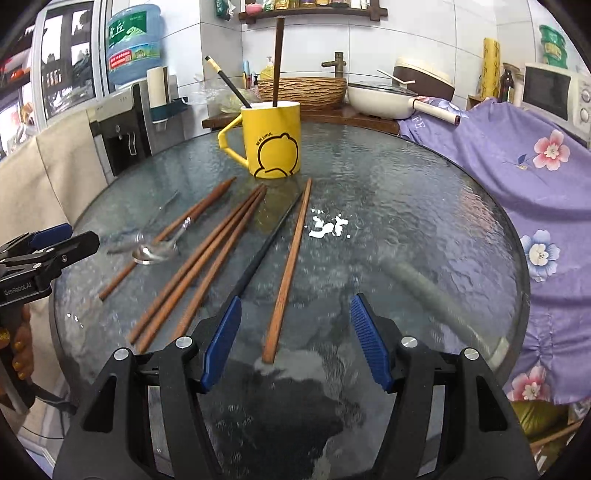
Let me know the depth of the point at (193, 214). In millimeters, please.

247 mm

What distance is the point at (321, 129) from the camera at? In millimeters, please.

572 mm

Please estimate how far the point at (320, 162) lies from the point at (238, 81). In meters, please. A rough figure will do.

1.05 m

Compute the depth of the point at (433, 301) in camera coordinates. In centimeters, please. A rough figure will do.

16 cm

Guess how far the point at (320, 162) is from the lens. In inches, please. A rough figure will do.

15 in

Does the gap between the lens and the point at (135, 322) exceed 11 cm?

yes

